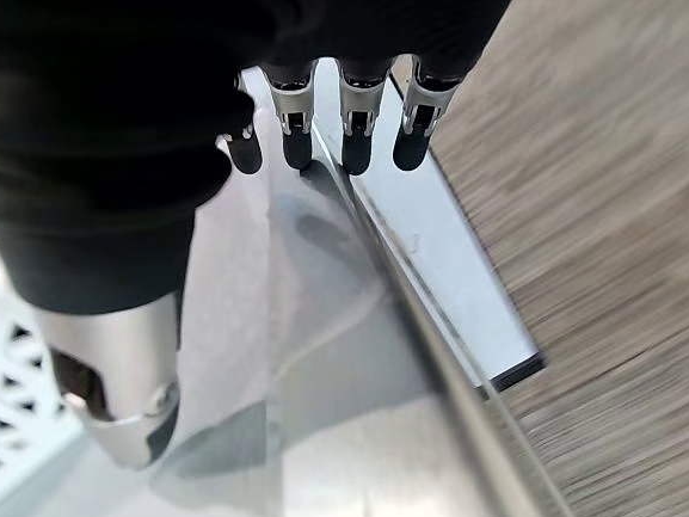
Compare the depth of the spot at pixel column 105, row 282 and the spot at pixel column 628, row 457; which is closer to the camera?
Answer: The spot at pixel column 105, row 282
Pick the nearer of the spot at pixel column 253, row 338 and the spot at pixel column 588, row 400.
Answer: The spot at pixel column 253, row 338
What's the distance to the spot at pixel column 615, row 444 from the camera position? Roughly is fine.
Answer: Around 67 cm
The spot at pixel column 609, row 417 and the spot at pixel column 307, row 364: which is further from the camera?
Answer: The spot at pixel column 609, row 417
